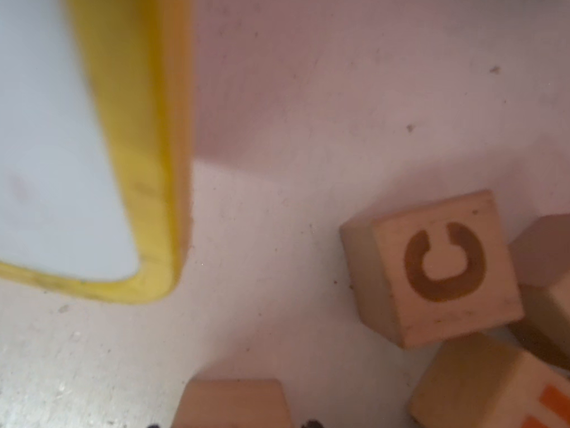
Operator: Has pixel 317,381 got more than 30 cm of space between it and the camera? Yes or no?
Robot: No
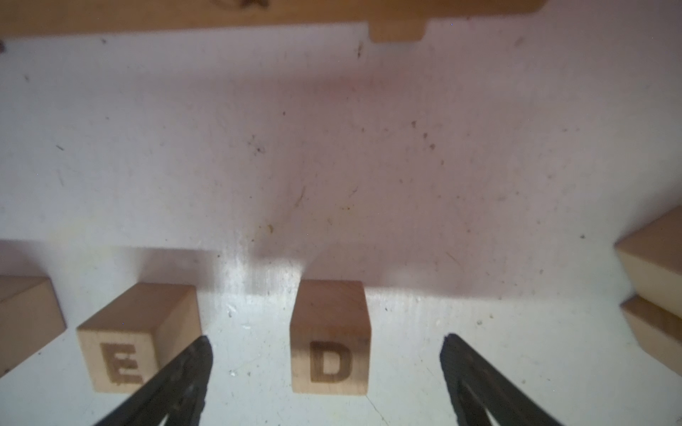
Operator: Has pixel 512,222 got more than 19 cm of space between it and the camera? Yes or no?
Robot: No
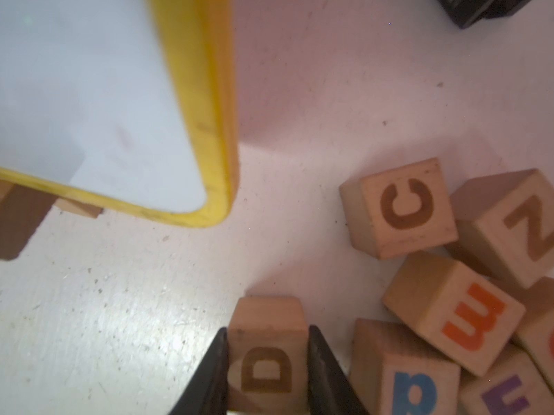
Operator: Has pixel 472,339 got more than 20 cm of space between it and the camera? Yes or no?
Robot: No
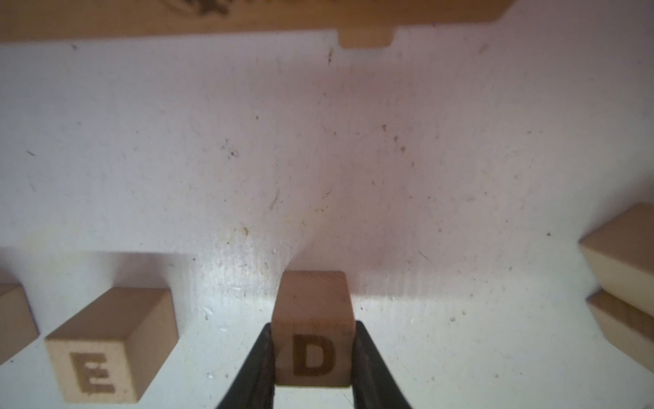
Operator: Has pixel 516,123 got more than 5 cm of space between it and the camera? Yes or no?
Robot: Yes
